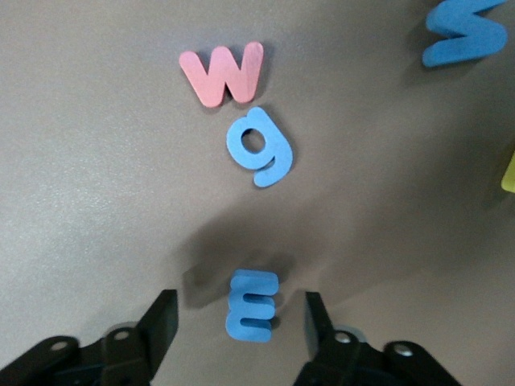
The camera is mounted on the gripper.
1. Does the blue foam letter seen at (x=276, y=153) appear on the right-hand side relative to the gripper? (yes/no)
Yes.
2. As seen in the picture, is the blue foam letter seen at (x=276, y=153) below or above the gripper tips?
Above.
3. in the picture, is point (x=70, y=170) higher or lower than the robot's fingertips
Higher.
